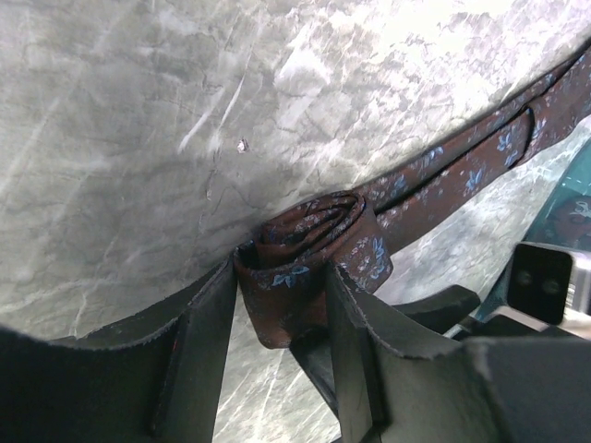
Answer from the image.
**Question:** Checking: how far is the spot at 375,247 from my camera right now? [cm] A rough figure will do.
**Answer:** 16

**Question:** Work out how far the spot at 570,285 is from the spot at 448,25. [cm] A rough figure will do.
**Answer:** 15

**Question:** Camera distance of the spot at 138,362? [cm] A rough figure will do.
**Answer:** 6

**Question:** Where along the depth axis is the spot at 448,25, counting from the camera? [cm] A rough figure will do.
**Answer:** 16

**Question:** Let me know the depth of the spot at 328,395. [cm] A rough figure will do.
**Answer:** 13

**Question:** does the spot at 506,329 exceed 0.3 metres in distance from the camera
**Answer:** no

